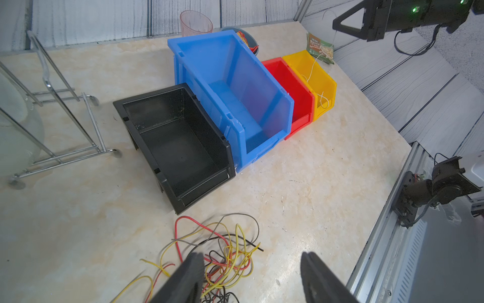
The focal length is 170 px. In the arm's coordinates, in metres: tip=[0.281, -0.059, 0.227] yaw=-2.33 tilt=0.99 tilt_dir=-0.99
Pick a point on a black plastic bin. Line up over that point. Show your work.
Black plastic bin: at (184, 145)
Spot straight below the gripper: (205, 255)
Gap right in the picture ~ -0.061 m
Gap up in the picture ~ 0.179 m
Picture right, in the arm's axes = (cos(yaw), sin(yaw)) = (cos(-2.33), sin(-2.33)) = (-0.688, -0.725)
Picture up, in the arm's axes = (-sin(yaw), cos(yaw)) = (0.725, -0.688)
Move = gap right * picture right + gap up * picture up = -0.061 * (-0.688, -0.725) + 0.179 * (0.725, -0.688) = (0.172, -0.079) m
New position = tip + move = (0.281, -0.059) + (0.172, -0.079) = (0.453, -0.138) m
Distance to move = sqrt(0.172**2 + (-0.079)**2) = 0.189 m
Lined up before moving (within 0.02 m)? 0.189 >= 0.02, so no
